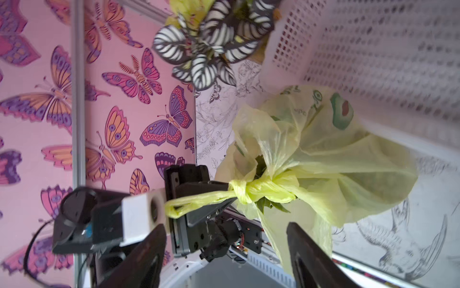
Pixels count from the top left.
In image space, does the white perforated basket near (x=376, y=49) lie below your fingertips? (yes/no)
No.
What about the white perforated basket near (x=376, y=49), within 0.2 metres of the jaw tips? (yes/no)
no
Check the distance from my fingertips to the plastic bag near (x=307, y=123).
The distance from the fingertips to the plastic bag near (x=307, y=123) is 0.151 metres.
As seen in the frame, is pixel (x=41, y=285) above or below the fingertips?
In the frame, pixel (x=41, y=285) is below the fingertips.
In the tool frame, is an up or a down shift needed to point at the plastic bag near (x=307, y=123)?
To aim directly at the plastic bag near (x=307, y=123), the end effector must shift, in its own frame, up.
